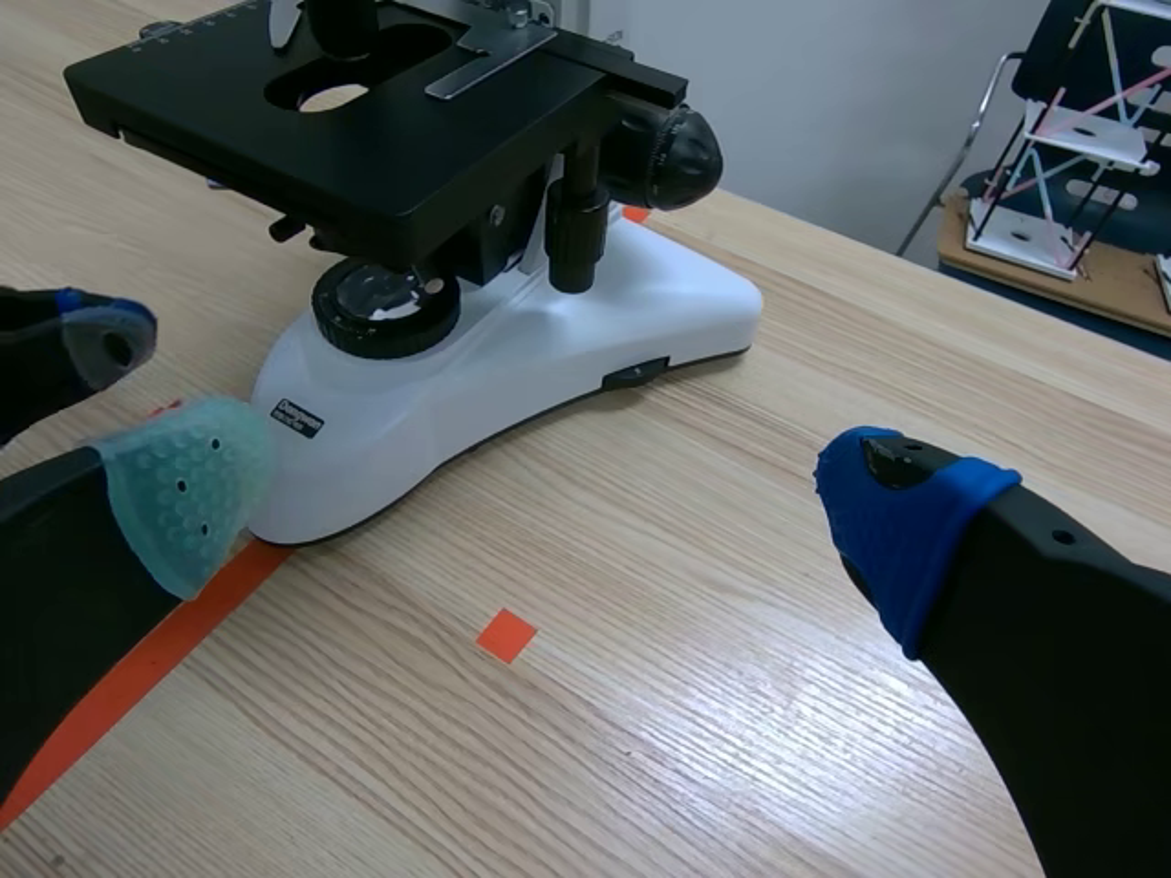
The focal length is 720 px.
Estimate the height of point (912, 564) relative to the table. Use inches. Roughly 8.6 inches
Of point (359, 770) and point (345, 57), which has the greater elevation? Point (345, 57)
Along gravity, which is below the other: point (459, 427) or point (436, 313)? Point (459, 427)
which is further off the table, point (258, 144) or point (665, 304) Point (258, 144)
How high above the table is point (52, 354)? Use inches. Roughly 4.5 inches
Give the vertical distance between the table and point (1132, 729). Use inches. Roughly 9.3 inches
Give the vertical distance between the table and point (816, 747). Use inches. Roughly 0.0 inches
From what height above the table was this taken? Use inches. Roughly 11.7 inches
